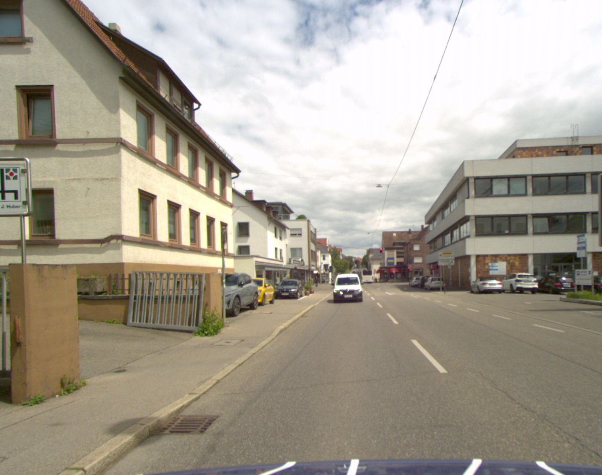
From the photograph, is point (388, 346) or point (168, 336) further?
point (168, 336)

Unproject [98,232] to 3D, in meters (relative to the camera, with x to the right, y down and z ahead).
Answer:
(-5.77, -0.07, 11.76)

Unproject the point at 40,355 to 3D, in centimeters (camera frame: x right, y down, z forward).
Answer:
(-310, 147, 481)

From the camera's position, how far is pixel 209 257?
1815cm

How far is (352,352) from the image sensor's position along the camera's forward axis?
7.76 m

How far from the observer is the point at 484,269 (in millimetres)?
31406

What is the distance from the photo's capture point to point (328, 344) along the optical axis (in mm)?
8716

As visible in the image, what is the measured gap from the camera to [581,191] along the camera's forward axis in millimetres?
30015

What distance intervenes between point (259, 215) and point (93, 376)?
122 ft

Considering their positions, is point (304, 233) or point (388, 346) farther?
point (304, 233)

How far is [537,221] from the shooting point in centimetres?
3310

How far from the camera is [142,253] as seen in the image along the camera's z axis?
12.8m

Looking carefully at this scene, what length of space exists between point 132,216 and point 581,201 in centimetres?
3490

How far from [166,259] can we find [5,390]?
385 inches

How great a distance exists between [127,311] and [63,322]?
5.73 m

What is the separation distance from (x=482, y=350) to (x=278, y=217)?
4614cm

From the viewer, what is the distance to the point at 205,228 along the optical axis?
17.9 m

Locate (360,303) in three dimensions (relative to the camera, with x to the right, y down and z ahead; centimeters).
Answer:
(371, 400, 2112)

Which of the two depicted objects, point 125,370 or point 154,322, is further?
point 154,322

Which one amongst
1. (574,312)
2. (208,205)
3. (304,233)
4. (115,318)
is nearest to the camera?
(115,318)

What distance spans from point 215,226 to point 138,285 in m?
8.65

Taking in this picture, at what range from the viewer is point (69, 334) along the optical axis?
5.31 metres

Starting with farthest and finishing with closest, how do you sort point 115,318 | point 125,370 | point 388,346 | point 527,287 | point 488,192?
point 488,192 → point 527,287 → point 115,318 → point 388,346 → point 125,370
